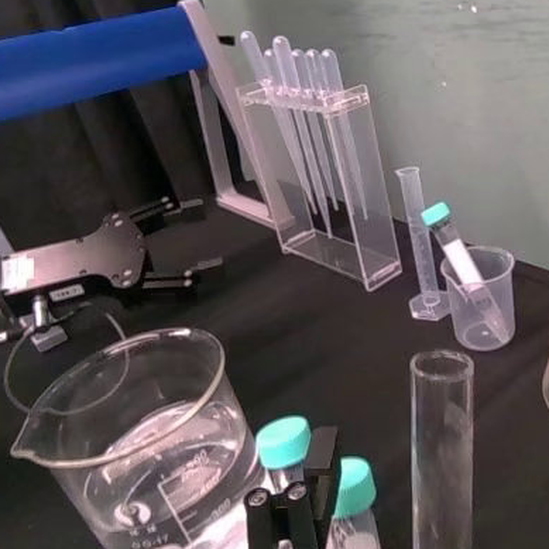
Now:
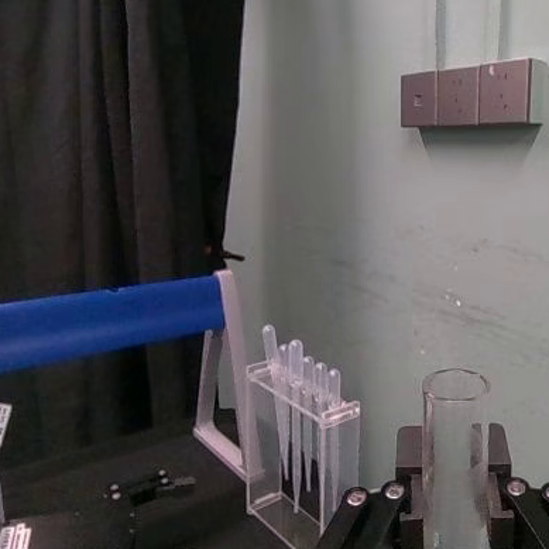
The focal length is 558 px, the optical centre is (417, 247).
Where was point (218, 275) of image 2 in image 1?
[182, 5]
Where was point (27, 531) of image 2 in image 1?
[30, 260]
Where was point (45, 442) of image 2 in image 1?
hidden
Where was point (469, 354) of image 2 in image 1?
[495, 68]
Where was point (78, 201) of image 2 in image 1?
out of view
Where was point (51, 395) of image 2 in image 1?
[81, 212]
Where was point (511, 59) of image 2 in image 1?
out of view
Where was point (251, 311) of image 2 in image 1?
hidden
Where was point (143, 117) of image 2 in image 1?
out of view
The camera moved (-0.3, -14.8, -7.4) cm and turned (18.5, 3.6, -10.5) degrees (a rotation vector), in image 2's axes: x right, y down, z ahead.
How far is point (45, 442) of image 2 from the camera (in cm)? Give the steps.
Same point in image 1: hidden, so can't triangulate
Depth ≈ 111.0 cm
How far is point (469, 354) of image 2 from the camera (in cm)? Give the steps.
Same point in image 1: (495, 68)
Lens distortion: small
Corrected for the turn = (495, 68) rotated by (-18.5, -3.6, 10.5) degrees = (470, 267)
Shift in y = 267 − 354 = -87 px
Pixels from centre = 267 − 247 = 20 px
Depth = (focal length × move down − pixels from centre × move ahead) ÷ shift = (558 × (-14.8) − 20 × (-7.4)) ÷ (-87) = (-8258.4 − (-148)) ÷ (-87) = -8110.4 ÷ (-87) = 93.2 cm
